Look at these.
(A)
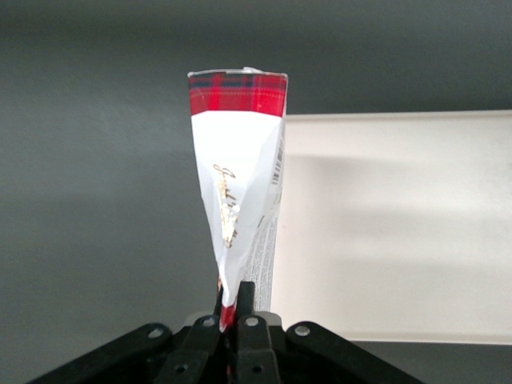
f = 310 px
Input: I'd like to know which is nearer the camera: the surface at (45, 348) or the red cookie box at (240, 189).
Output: Going with the red cookie box at (240, 189).
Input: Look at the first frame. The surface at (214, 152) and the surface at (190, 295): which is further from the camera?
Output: It's the surface at (190, 295).
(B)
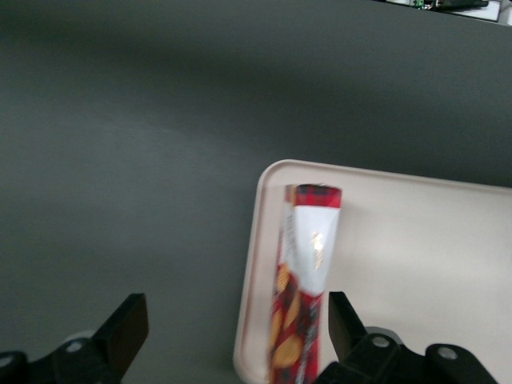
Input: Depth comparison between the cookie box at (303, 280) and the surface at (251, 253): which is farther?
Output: The surface at (251, 253) is more distant.
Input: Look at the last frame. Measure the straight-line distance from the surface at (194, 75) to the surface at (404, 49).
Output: Best guess: 25.5 cm.
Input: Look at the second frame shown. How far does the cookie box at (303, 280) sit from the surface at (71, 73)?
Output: 37.1 cm
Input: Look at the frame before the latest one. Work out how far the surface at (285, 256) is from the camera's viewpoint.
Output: Around 36.8 cm.
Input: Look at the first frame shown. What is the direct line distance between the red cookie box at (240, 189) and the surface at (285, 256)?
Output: Close to 25.5 cm.
